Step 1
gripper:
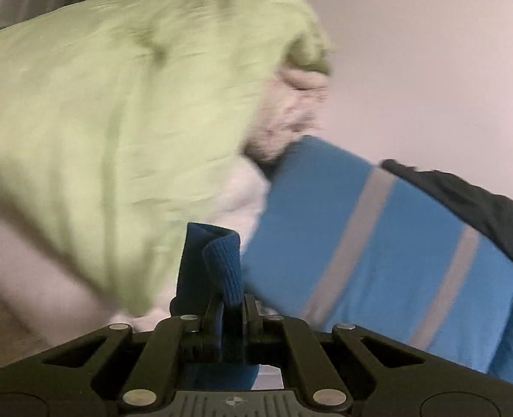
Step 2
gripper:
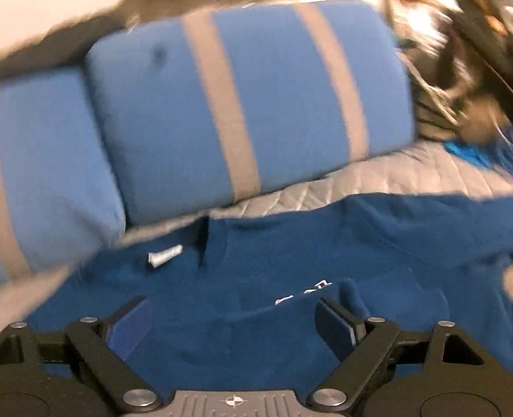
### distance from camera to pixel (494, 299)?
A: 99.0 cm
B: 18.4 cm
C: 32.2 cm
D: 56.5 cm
B: 18.4 cm

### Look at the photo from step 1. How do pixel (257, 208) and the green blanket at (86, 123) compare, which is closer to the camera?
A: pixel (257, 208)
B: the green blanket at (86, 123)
B: the green blanket at (86, 123)

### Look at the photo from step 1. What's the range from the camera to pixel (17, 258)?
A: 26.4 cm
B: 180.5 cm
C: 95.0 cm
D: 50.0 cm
A: 26.4 cm

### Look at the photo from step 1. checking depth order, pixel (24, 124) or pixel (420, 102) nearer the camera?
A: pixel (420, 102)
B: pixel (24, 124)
B: pixel (24, 124)

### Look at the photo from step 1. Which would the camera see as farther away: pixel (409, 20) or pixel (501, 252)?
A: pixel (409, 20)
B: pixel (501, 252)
A: pixel (409, 20)

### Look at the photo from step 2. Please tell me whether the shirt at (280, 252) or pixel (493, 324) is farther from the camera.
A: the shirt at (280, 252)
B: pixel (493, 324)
A: the shirt at (280, 252)

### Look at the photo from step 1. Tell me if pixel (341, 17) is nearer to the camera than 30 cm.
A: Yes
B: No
B: No

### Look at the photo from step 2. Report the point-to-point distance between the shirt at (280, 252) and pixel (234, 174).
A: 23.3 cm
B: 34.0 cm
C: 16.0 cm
C: 16.0 cm

